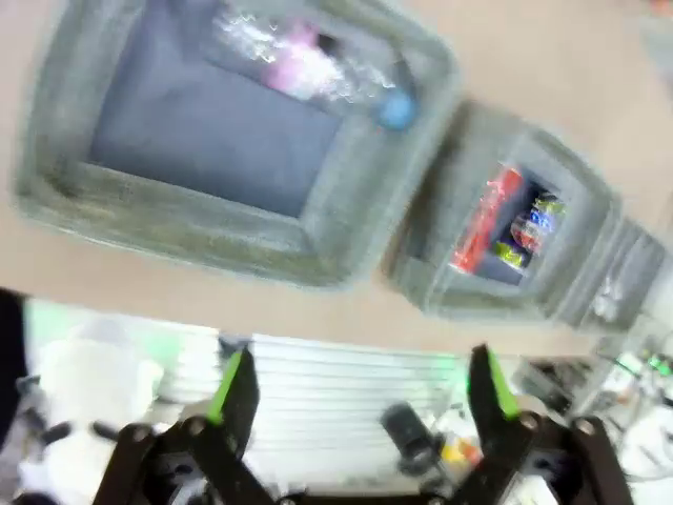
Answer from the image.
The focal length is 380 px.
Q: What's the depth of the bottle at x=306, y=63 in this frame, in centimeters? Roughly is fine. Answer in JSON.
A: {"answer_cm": 29}
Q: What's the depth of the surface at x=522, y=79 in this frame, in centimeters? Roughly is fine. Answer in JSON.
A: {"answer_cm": 38}
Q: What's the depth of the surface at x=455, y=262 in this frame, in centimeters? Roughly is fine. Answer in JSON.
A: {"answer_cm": 38}
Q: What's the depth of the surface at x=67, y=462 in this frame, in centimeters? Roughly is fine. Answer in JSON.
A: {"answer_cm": 27}
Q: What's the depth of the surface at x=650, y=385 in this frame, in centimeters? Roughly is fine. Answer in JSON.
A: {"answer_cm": 132}
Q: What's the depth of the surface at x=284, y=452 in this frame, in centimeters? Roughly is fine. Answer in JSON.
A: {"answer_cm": 73}
